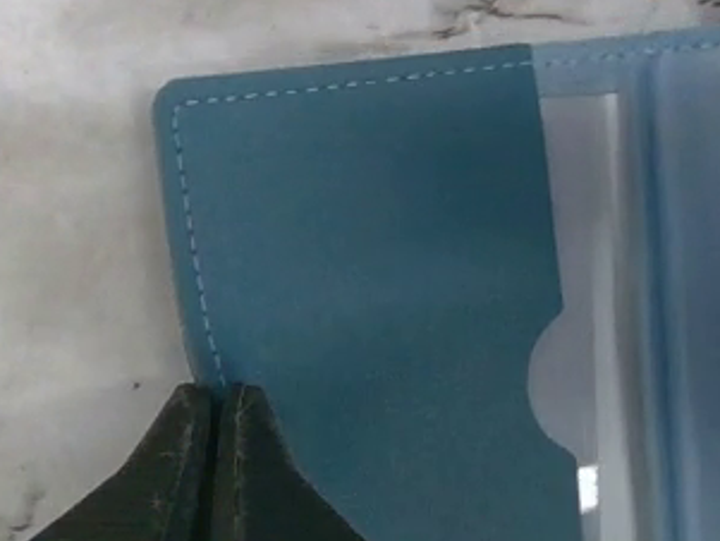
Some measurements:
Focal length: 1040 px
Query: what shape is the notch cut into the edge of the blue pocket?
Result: a rounded half-circle
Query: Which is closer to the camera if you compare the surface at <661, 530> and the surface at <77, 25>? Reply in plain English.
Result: The surface at <77, 25> is nearer.
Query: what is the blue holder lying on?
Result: it's lying on a pale surface with some dark marks.
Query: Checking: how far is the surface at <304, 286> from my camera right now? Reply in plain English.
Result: I'd say 16cm.
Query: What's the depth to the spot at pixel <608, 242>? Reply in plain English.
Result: The spot at pixel <608, 242> sits about 17cm away.
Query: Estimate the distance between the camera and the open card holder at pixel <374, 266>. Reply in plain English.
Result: Close to 16cm.
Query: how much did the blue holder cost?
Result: i can't tell what it cost from the photo.
